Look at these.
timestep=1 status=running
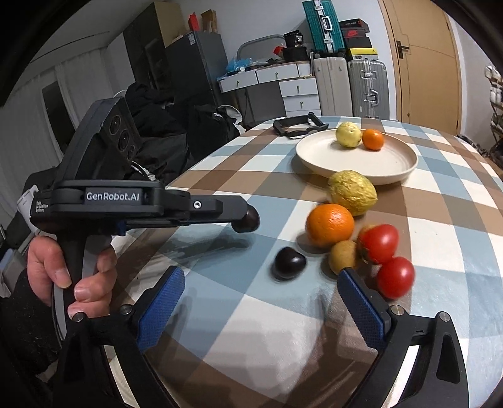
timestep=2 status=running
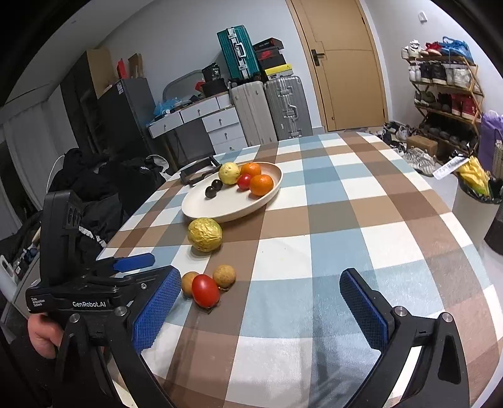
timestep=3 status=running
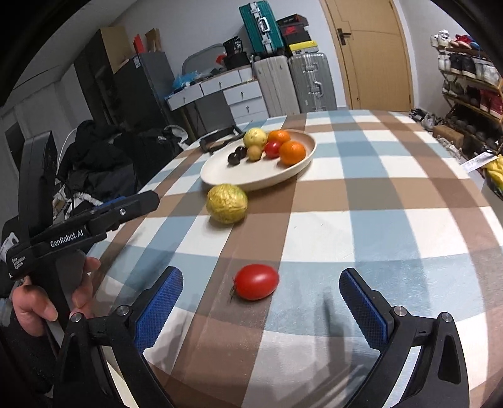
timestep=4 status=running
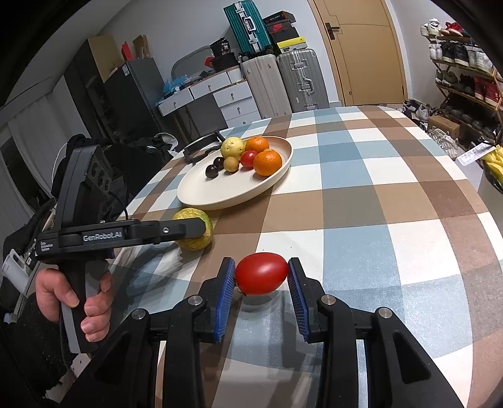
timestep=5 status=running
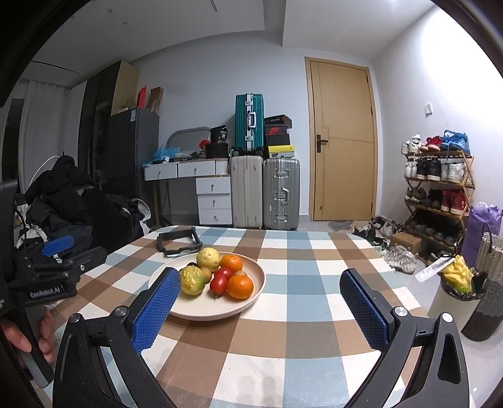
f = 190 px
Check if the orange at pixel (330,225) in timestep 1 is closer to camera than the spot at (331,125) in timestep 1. Yes
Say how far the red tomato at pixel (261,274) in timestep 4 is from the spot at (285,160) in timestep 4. roughly 0.235 m
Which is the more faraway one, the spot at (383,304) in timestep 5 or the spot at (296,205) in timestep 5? I'd go with the spot at (296,205) in timestep 5.
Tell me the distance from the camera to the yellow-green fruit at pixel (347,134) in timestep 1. 0.296 m, roughly.
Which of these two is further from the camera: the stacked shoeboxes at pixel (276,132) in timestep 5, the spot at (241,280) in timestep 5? The stacked shoeboxes at pixel (276,132) in timestep 5 is deeper.
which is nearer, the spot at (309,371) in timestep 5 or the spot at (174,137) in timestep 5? The spot at (309,371) in timestep 5 is closest.
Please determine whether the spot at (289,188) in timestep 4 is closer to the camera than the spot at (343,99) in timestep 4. Yes
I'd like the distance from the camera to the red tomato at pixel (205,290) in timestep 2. It's 0.182 m away.
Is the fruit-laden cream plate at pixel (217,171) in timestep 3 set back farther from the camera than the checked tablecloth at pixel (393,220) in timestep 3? Yes
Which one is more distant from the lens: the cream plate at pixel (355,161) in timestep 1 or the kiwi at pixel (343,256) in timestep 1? Looks like the cream plate.
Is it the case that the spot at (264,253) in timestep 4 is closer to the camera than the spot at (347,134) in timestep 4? Yes
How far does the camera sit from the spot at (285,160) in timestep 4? 0.308 m.
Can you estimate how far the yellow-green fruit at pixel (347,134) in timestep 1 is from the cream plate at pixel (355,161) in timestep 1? I get 0.060 m.
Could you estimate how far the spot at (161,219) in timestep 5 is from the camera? The camera is 2.464 m from the spot at (161,219) in timestep 5.
